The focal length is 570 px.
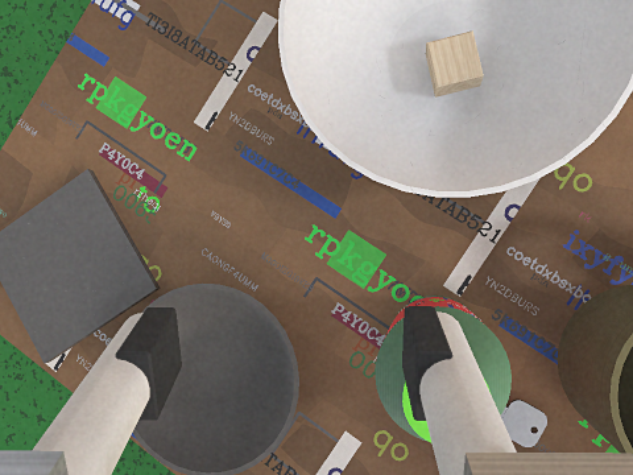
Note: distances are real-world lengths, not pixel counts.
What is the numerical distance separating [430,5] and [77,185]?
0.259 metres

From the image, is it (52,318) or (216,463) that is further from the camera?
(52,318)

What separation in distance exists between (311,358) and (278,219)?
0.090 m

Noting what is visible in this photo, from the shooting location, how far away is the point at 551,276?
0.333 meters

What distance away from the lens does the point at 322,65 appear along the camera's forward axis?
33.3 centimetres

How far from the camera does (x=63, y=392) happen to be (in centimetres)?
38.7

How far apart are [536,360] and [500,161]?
0.119 metres

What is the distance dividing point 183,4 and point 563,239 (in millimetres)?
288

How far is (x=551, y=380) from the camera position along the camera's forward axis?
0.331 meters

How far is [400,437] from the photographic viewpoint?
0.345 metres

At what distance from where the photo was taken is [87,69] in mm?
395

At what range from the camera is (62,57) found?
0.399 meters

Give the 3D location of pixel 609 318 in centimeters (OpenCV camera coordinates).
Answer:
(14.2, 3.9, 27.4)

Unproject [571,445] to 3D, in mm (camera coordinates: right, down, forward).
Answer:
(147, 120, 327)

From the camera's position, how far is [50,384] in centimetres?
38.9
